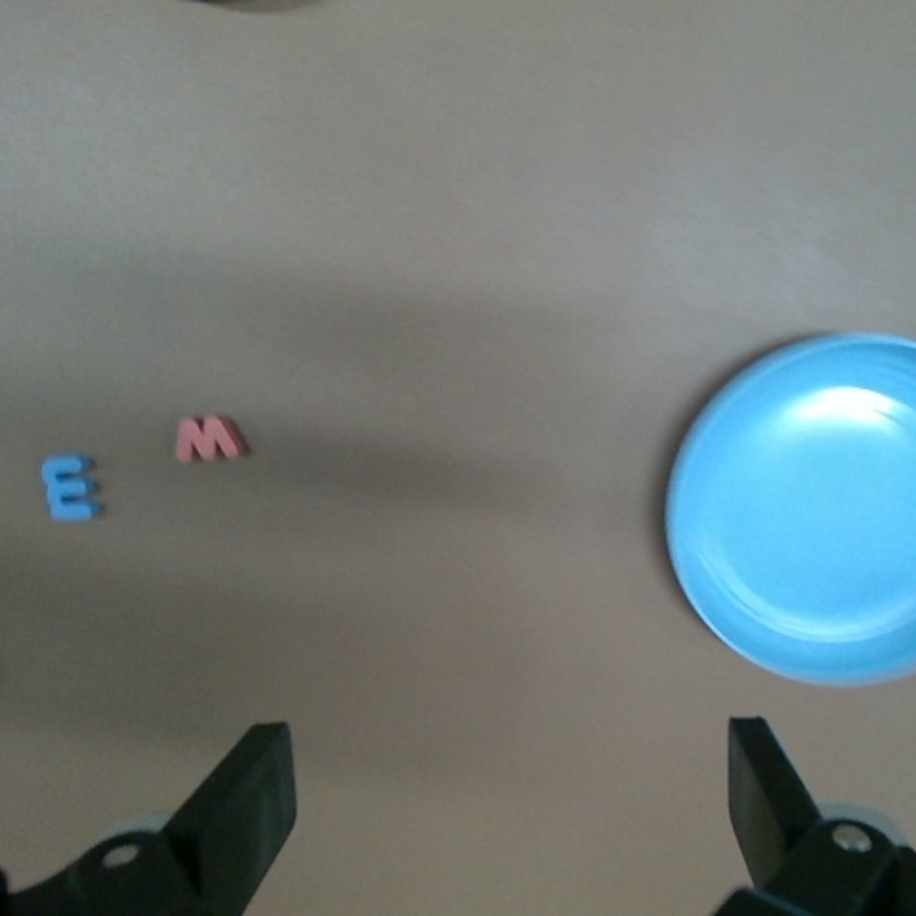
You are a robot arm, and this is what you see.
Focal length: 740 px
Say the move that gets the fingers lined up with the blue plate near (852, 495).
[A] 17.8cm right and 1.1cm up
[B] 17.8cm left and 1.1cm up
A
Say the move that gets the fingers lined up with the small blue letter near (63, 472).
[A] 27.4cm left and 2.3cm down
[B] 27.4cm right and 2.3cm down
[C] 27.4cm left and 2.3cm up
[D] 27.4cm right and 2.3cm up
C
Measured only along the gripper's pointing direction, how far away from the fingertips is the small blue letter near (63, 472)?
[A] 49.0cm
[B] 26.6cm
B
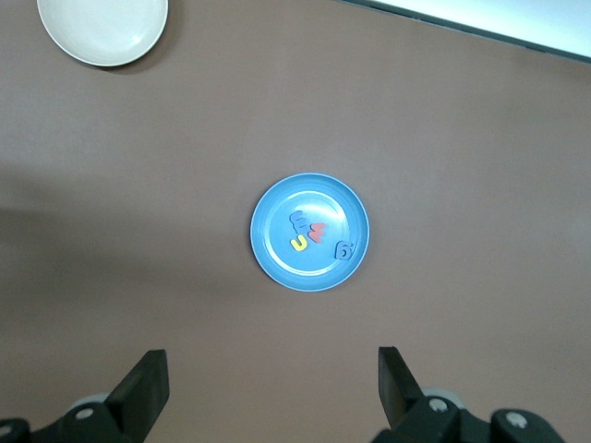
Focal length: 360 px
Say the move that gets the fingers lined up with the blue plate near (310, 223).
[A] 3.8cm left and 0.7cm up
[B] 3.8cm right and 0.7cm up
B
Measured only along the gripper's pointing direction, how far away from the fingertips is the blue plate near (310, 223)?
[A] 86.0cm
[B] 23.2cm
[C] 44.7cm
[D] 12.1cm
C
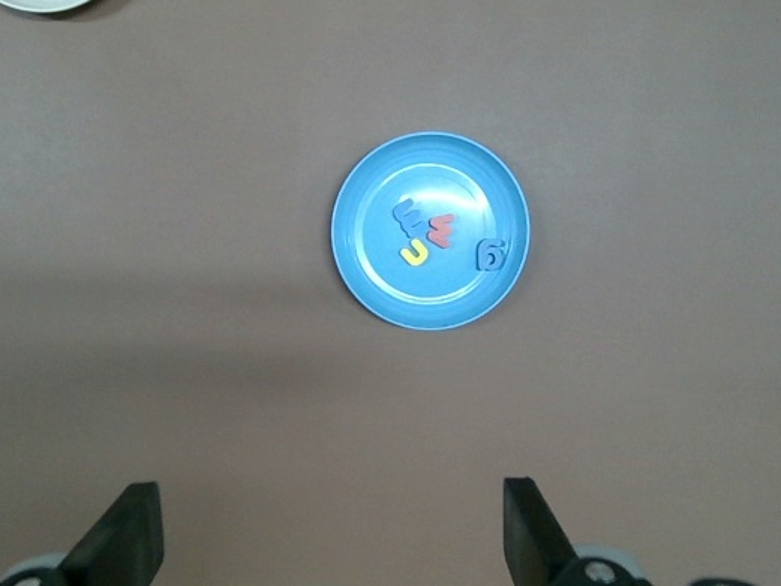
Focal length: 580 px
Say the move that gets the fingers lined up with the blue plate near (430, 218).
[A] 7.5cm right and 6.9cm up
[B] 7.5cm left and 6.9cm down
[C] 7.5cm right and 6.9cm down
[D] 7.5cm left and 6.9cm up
A
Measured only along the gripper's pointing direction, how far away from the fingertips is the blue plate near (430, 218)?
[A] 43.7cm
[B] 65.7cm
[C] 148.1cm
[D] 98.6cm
A
